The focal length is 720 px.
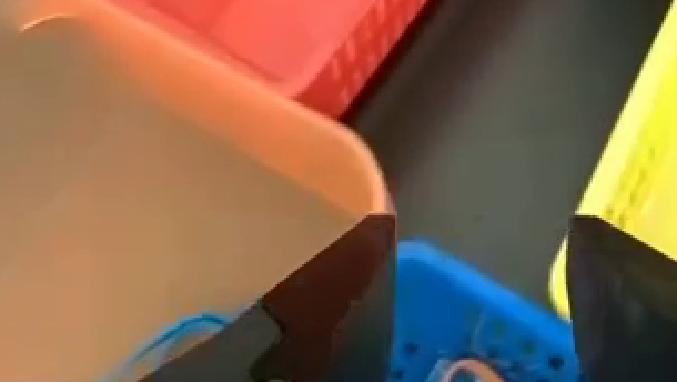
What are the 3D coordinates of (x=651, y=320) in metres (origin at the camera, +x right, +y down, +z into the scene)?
(0.033, 0.014, 0.074)

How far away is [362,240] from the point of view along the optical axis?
9.4 cm

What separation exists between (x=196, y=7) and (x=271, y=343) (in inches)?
7.89

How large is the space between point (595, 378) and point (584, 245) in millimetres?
17

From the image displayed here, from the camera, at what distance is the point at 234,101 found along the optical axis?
17.8cm

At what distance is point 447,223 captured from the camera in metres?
0.211

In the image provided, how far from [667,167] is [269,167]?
116mm

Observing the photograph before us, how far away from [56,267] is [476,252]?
127mm

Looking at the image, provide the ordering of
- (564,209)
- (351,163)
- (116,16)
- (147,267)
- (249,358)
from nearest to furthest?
(249,358) → (351,163) → (116,16) → (564,209) → (147,267)

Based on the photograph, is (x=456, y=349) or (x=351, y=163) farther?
(x=456, y=349)

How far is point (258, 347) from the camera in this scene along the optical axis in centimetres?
6.7

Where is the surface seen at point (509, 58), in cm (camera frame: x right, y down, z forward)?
(5.5, -4.2, 22.2)

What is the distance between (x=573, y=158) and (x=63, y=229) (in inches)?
6.21

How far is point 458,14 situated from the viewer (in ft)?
0.758

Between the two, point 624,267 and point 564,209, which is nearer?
point 624,267

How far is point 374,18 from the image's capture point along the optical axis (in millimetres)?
189

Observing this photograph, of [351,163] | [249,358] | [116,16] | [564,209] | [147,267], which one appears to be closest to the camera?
[249,358]

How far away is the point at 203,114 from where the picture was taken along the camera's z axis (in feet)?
0.692

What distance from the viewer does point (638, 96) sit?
151 millimetres

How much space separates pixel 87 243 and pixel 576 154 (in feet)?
0.494

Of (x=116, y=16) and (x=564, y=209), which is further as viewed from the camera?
(x=564, y=209)

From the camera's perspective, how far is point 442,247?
210 mm

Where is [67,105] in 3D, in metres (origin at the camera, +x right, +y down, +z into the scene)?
(-0.082, -0.027, 0.228)
